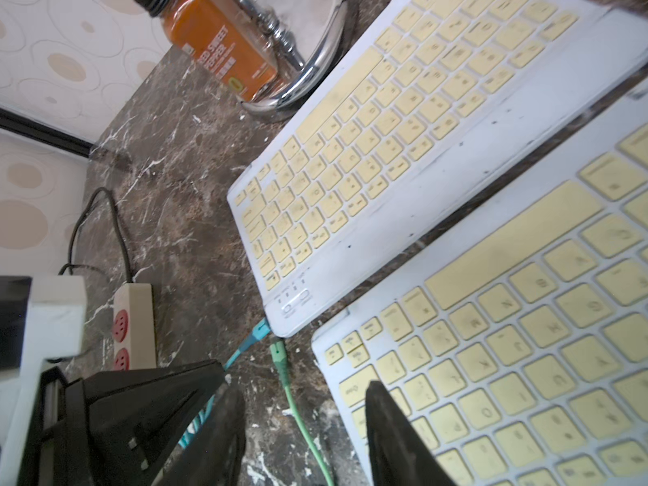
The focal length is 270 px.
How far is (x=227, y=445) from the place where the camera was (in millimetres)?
73

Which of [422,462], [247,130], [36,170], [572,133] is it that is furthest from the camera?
[36,170]

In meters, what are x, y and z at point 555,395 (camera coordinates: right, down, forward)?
(0.101, 0.062, 0.127)

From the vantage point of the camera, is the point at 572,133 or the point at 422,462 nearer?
the point at 422,462

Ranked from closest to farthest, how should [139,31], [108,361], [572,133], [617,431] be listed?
[617,431], [572,133], [108,361], [139,31]

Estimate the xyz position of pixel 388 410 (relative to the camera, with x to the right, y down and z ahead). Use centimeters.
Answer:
(1.8, 4.5, 8.0)

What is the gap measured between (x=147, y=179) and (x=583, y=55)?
0.497 m

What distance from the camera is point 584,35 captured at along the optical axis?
0.143 metres

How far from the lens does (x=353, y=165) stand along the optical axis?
0.667 ft

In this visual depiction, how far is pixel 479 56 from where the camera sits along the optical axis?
168 mm

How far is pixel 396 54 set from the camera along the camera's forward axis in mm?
199

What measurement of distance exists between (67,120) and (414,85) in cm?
80.8

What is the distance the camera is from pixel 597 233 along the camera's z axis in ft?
0.424

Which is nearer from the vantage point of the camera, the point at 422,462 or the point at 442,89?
the point at 422,462

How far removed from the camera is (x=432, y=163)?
172 millimetres

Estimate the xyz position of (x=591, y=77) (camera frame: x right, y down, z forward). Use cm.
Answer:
(12.7, -7.4, 13.8)

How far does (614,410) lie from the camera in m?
0.118

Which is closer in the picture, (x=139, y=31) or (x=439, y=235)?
(x=439, y=235)

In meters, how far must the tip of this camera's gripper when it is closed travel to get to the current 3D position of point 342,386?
0.096

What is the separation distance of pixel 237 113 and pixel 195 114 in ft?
0.326

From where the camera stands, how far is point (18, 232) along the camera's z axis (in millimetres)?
545

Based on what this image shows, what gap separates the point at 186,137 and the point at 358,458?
39.5 centimetres

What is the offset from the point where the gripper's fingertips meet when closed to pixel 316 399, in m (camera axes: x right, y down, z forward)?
(0.001, 0.055, 0.100)

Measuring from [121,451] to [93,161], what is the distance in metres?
0.708

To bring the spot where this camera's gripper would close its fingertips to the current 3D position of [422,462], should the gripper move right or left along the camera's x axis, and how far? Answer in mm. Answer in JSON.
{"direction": "right", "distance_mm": 29}

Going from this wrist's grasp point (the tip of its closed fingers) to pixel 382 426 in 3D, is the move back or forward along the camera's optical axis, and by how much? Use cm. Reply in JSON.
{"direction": "back", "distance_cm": 1.8}

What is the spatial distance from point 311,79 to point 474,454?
260 mm
